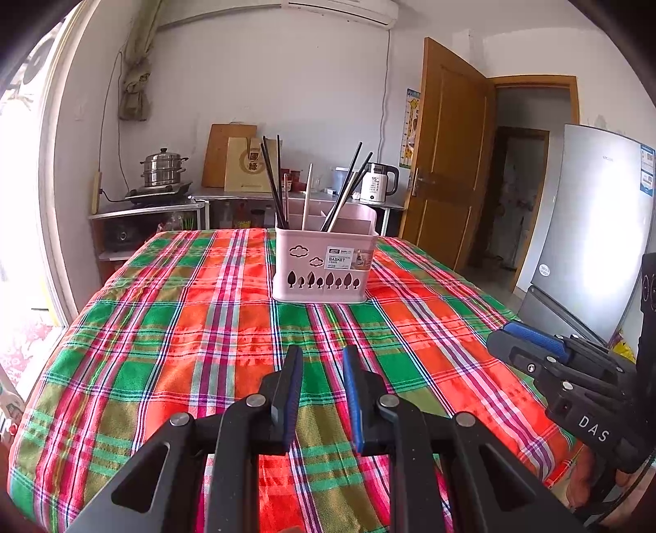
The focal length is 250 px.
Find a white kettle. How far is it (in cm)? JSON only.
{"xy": [374, 191], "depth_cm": 133.2}
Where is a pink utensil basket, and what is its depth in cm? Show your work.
Position in the image: (320, 267)
Edge pixels: (275, 249), (372, 255)
Apparent size = sqrt((372 - 275)**2 + (255 - 249)**2) = 97 px
Real size ~ 13.9 cm
Distance from the camera = focal length * real size / apparent size = 250 * 13.9 / 97 = 35.8 cm
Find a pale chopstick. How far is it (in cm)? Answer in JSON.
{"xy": [306, 206], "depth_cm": 34.9}
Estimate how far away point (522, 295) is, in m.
2.274
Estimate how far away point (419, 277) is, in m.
0.516
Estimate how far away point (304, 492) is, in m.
0.139
